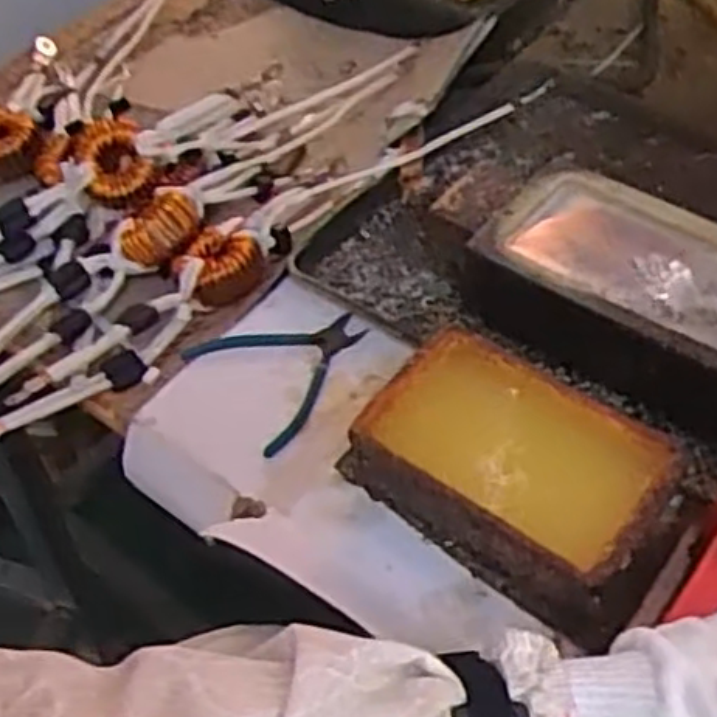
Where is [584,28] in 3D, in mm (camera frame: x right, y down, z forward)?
(262, -382, 1166)

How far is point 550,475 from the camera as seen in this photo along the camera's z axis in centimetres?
69.6

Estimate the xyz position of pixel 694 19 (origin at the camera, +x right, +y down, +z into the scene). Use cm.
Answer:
(38.8, -39.1, 116.3)

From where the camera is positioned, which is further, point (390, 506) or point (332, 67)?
point (332, 67)

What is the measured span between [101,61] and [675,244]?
25.64 inches

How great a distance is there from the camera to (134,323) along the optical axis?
0.832m

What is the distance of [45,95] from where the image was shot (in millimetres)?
1054

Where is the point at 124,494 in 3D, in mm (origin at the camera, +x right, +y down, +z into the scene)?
(-360, 209, 1530)

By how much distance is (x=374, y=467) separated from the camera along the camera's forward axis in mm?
712

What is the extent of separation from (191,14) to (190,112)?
32.4cm

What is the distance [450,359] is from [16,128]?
0.544 metres

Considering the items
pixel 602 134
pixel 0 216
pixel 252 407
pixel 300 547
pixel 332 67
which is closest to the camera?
pixel 300 547

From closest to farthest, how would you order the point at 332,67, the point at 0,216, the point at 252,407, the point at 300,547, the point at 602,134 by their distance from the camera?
the point at 300,547
the point at 252,407
the point at 0,216
the point at 602,134
the point at 332,67

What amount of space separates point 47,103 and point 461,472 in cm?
63.7

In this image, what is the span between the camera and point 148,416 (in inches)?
31.10

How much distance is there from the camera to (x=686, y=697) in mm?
431

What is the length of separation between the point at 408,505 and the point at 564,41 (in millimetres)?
697

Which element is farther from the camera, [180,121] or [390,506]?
[180,121]

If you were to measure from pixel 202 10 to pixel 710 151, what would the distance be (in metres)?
0.611

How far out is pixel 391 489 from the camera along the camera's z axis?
714 mm

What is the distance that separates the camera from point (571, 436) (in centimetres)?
70.6

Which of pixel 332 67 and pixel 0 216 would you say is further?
pixel 332 67

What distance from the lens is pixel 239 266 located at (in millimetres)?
883
